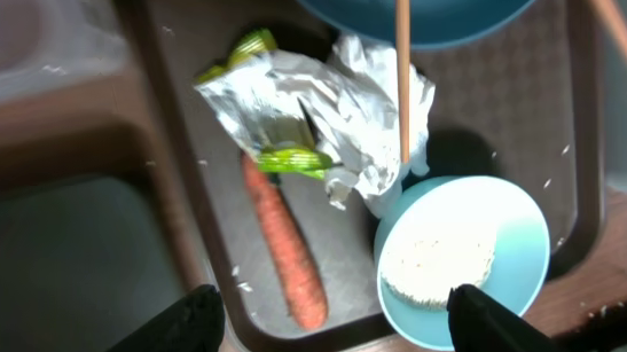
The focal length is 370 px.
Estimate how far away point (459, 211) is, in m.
0.264
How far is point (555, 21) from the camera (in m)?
0.262
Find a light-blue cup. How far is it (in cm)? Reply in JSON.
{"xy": [460, 200], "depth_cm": 25.4}
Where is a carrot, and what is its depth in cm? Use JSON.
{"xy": [299, 276], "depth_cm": 24.0}
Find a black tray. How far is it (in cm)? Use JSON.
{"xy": [516, 118], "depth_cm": 27.2}
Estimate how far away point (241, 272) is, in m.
0.257
